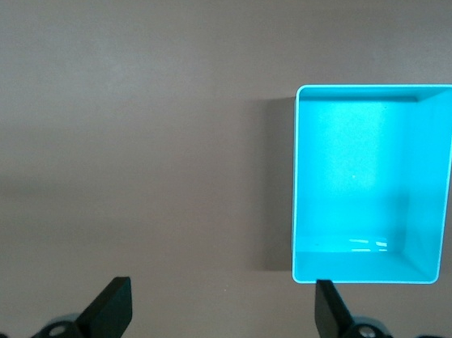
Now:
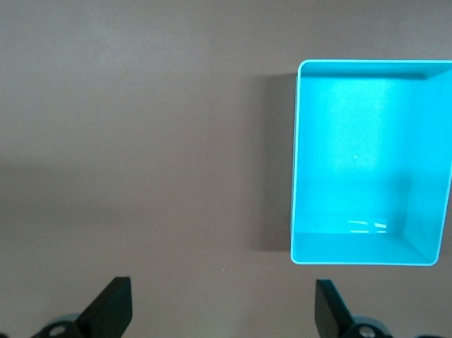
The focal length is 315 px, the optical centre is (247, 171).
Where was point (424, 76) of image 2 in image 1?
[417, 99]
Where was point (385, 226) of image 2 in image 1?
[386, 245]
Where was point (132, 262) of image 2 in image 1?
[135, 283]
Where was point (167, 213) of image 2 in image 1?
[170, 234]
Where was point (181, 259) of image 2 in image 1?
[184, 280]
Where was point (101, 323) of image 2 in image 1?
on the gripper
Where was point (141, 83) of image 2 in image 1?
[146, 108]
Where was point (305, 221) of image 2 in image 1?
[306, 240]
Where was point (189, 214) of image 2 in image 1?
[192, 235]
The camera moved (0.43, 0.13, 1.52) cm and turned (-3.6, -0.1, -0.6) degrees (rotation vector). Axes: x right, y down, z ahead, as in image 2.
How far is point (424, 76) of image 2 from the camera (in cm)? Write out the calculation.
Match in image 1: (417, 99)
Lens distortion: small
With the camera's turn undone = (417, 99) rotated by (3.6, 0.1, 0.6) degrees = (421, 80)
Parallax in y = 80 - 76 = 4 px, too small to triangulate
Depth ≈ 52.9 cm
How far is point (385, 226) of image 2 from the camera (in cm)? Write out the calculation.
Match in image 1: (386, 245)
Lens distortion: small
With the camera's turn undone = (386, 245) rotated by (3.6, 0.1, 0.6) degrees = (384, 226)
Parallax in x = 384 - 385 = -1 px, too small to triangulate
Depth ≈ 60.0 cm
